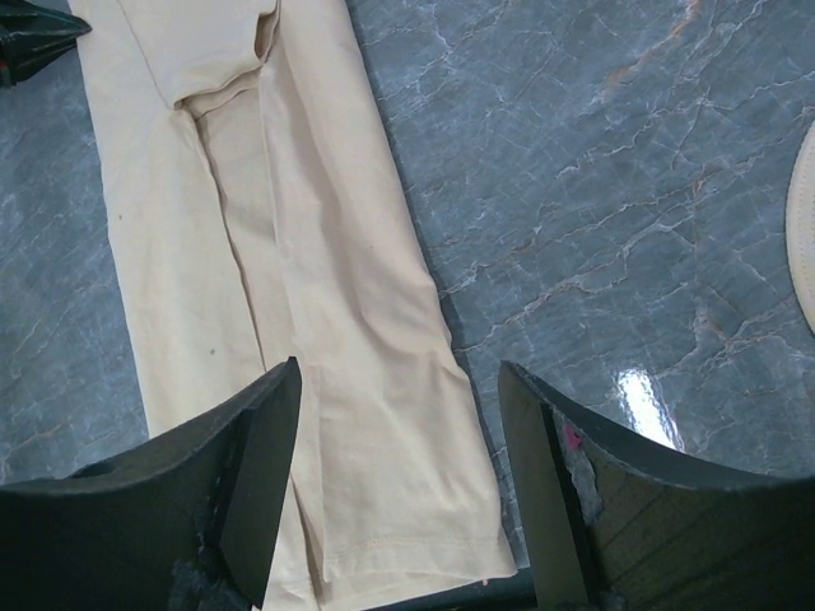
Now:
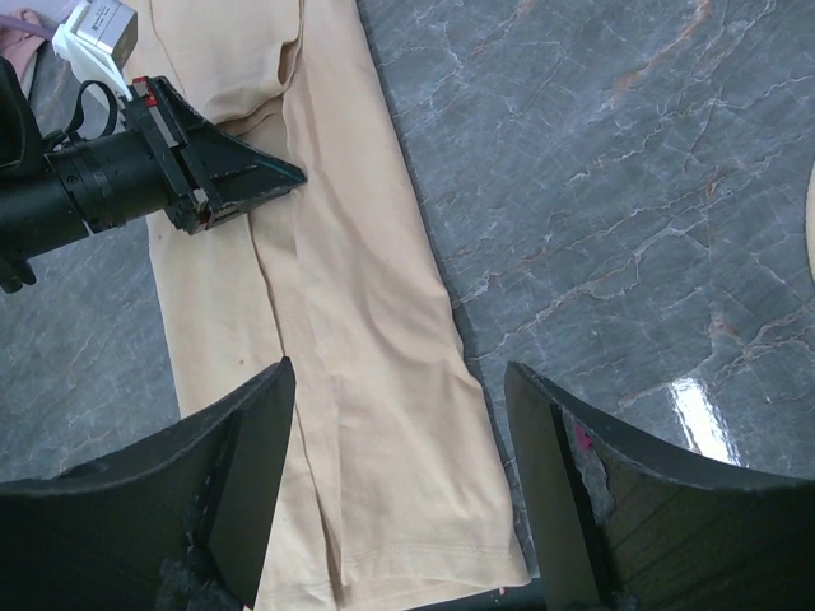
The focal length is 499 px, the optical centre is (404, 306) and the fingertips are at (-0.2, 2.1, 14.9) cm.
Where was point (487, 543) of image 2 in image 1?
[474, 535]
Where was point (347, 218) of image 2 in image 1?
[330, 203]
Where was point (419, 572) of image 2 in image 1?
[404, 566]
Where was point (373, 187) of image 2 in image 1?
[358, 172]
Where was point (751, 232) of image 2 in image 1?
[735, 230]
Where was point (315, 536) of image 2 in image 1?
[293, 532]
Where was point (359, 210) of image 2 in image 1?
[343, 195]
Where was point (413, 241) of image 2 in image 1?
[398, 229]
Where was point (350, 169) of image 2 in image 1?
[333, 152]
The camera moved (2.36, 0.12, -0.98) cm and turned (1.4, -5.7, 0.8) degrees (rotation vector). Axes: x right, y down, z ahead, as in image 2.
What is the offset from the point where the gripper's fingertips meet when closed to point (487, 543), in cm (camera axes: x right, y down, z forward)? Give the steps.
Same point in image 1: (474, 535)
Lens distortion: small
With the camera's turn undone = (474, 535) rotated by (-1.4, 5.7, -0.8) degrees = (530, 553)
Disparity in x = 530 - 487 = 43 px
Pixels from centre = 530 - 404 = 126 px
Depth = (focal length · move right - pixels from centre · move ahead) / disparity = (499 · 2.36 - 126 · (-0.98)) / 43 = (1177.64 - (-123.48)) / 43 = 1301.12 / 43 = 30.3 cm
Right of the camera ≈ 5.0 cm
Down from the camera ≈ 14.5 cm
Offset = (right, down, depth) - fingertips = (5.0, 14.5, 30.3) - (-0.2, 2.1, 14.9) = (5.2, 12.4, 15.4) cm
Would closing now pinch that exact spot? no
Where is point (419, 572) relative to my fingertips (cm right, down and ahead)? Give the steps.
Same point in image 1: (404, 566)
Lens distortion: small
With the camera's turn undone = (404, 566) rotated by (-1.4, 5.7, -0.8) degrees = (458, 583)
Disparity in x = 458 - 419 = 39 px
Pixels from centre = 458 - 404 = 54 px
Depth = (focal length · move right - pixels from centre · move ahead) / disparity = (499 · 2.36 - 54 · (-0.98)) / 39 = (1177.64 - (-52.92)) / 39 = 1230.56 / 39 = 31.6 cm
Right of the camera = (x - centre x) · depth / focal length = (419 - 404) · 31.6 / 499 = 0.9 cm
Down from the camera = (y - centre y) · depth / focal length = (572 - 306) · 31.6 / 499 = 16.8 cm
Offset = (right, down, depth) - fingertips = (0.9, 16.8, 31.6) - (-0.2, 2.1, 14.9) = (1.1, 14.7, 16.7) cm
Would closing now pinch that exact spot? no
